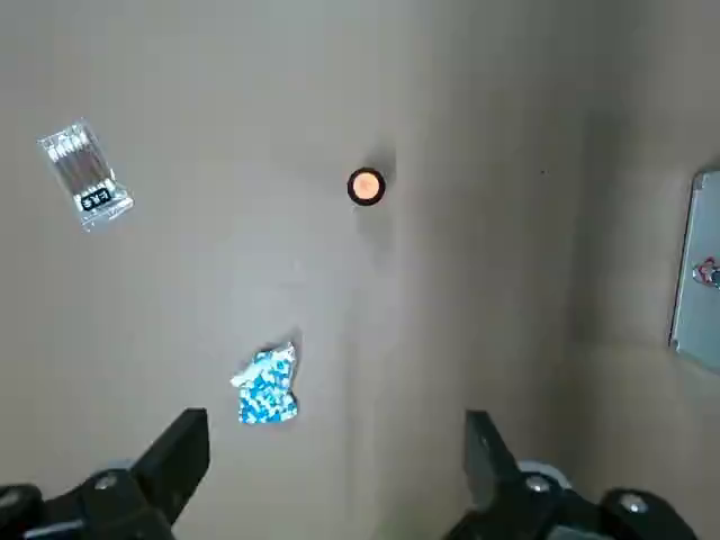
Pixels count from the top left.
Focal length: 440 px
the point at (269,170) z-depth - 22.7 inches.
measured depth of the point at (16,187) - 22.9 inches.
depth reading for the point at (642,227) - 23.1 inches.
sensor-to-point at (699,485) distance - 25.5 inches.
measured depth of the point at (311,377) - 24.6 inches.
